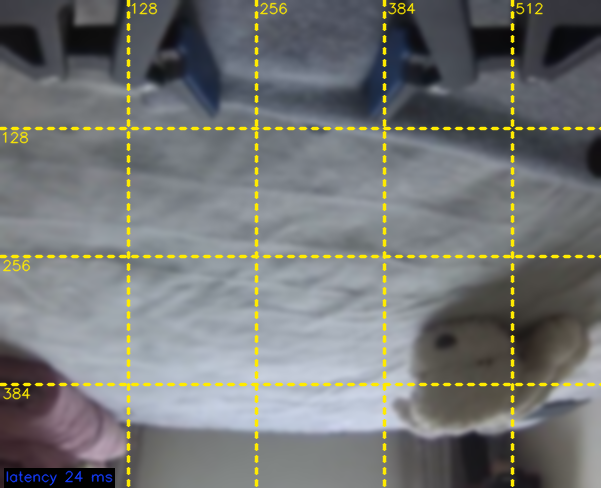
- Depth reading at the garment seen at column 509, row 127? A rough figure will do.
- About 6 inches
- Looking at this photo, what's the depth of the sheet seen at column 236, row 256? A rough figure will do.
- About 12 inches
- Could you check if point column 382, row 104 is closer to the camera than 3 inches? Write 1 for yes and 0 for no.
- 0
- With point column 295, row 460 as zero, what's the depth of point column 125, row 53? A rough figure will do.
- About -85 inches
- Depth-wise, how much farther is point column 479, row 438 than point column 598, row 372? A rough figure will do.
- About 58 inches
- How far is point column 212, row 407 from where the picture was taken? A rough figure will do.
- About 35 inches
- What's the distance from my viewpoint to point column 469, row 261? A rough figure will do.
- About 13 inches
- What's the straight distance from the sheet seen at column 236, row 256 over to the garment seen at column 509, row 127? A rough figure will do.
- About 8 inches
